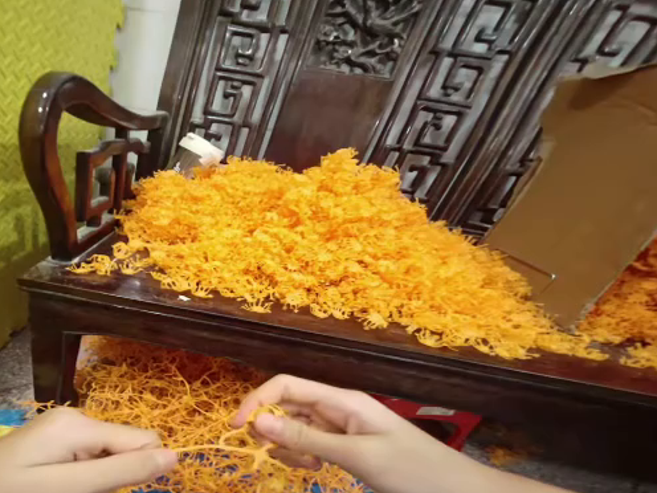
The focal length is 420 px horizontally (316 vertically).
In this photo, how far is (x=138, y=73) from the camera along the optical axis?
861 millimetres

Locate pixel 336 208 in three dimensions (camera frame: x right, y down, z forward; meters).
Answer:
(0.004, -0.062, 0.603)

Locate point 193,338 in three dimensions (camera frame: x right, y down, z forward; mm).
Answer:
(-148, 136, 457)

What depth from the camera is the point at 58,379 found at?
465mm

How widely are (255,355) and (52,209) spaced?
32.0 centimetres

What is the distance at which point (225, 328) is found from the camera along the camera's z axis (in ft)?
1.488

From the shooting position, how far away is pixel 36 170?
1.181 ft

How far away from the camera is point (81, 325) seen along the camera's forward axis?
424 mm

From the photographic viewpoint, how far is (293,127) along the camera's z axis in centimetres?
86.3

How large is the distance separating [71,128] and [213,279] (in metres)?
0.537

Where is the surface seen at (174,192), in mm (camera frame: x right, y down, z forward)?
(-239, -121, 669)

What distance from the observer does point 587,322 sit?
2.339ft

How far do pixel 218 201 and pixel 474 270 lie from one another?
36.5cm

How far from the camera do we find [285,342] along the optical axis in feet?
1.560

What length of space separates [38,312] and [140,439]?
0.369 m

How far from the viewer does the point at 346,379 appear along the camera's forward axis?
0.519 meters

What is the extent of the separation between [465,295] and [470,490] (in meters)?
0.432
